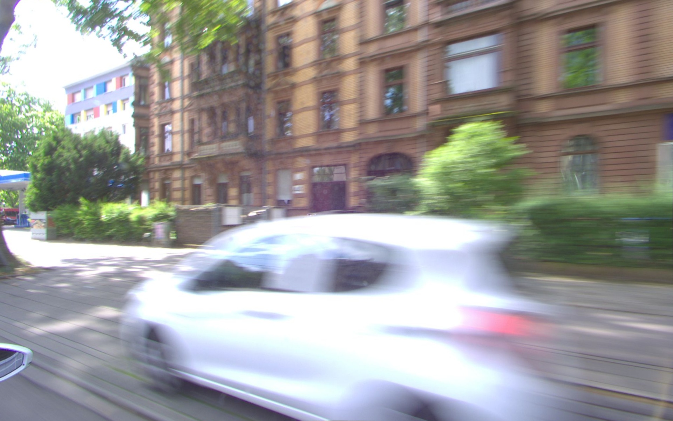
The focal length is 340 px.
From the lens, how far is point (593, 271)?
733 centimetres

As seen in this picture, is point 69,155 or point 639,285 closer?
point 639,285

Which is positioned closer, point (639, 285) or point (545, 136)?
point (639, 285)

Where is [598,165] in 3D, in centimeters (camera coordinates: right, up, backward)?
(941, 178, -1238)

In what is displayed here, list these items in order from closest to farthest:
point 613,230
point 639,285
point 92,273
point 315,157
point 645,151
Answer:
point 639,285 < point 613,230 < point 92,273 < point 645,151 < point 315,157

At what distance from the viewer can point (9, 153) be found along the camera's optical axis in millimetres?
50255

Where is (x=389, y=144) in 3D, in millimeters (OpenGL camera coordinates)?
(2424, 3227, -15832)

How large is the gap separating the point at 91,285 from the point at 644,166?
53.1 ft

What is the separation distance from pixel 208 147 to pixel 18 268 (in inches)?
504

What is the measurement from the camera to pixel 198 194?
77.0ft

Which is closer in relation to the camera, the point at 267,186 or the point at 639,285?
the point at 639,285

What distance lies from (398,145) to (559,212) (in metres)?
8.96

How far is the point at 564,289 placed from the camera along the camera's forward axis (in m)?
6.32

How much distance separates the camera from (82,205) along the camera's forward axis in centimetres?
1768

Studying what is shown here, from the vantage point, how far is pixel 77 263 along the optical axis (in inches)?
382

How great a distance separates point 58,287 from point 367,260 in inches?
281

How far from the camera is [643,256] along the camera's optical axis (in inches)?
273

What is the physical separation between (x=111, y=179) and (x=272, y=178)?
31.0 feet

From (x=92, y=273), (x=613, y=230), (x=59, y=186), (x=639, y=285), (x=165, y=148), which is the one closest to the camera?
(x=639, y=285)

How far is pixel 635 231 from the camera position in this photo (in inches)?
278

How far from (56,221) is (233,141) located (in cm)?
1096

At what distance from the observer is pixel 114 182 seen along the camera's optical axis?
66.0 ft

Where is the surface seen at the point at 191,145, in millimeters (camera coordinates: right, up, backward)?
(-9667, 4567, -22828)
